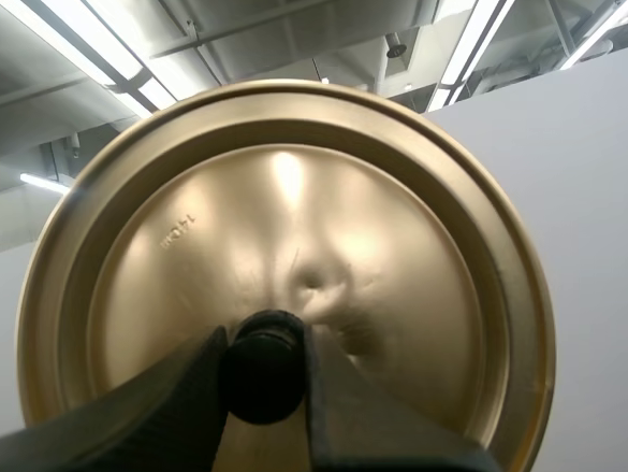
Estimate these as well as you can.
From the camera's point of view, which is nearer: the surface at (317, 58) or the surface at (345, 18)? The surface at (345, 18)
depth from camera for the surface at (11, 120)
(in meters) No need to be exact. 2.3 metres
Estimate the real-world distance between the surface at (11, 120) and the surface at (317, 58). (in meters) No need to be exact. 1.8 metres
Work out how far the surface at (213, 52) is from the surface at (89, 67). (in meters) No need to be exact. 0.6 metres
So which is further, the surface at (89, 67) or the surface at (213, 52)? The surface at (213, 52)
